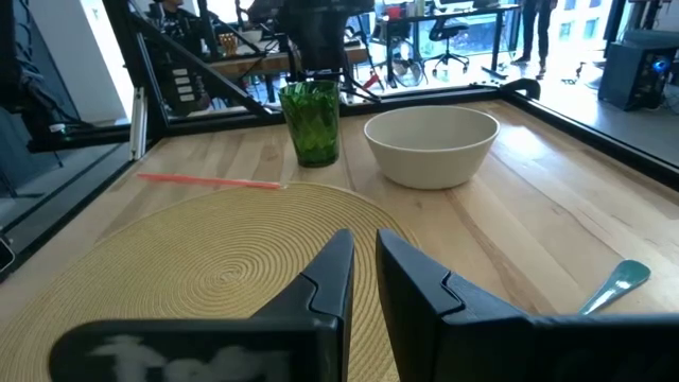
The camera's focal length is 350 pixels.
**Question:** Which lateral direction should the end effector move to get clear of the green cup?
**Answer:** right

**Question:** Relative position in the image: is the green cup right or left of the white bowl at pixel (430, 141)?
**Answer:** left

